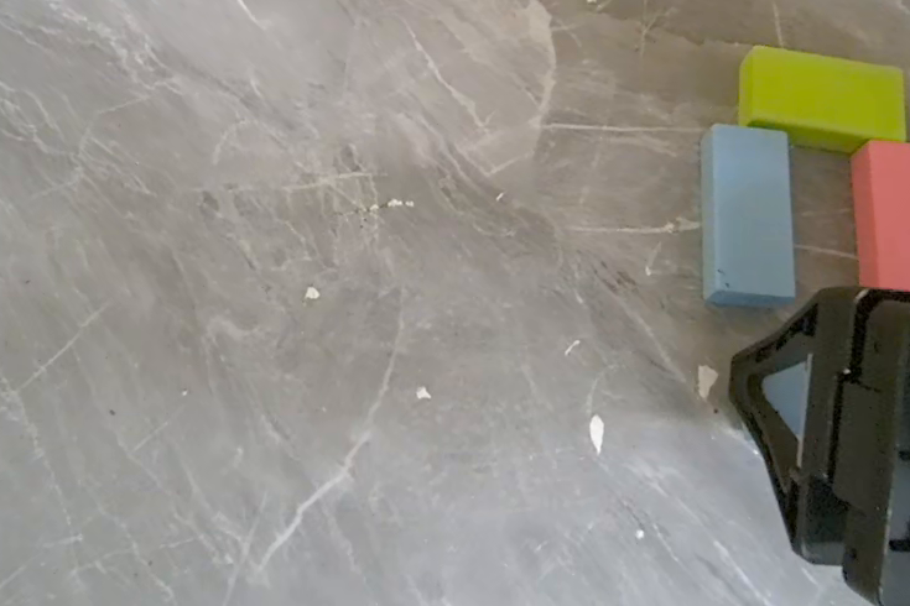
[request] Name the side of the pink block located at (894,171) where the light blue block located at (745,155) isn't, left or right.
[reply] Right
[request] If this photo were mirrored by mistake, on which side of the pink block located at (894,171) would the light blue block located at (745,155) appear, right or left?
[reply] Right
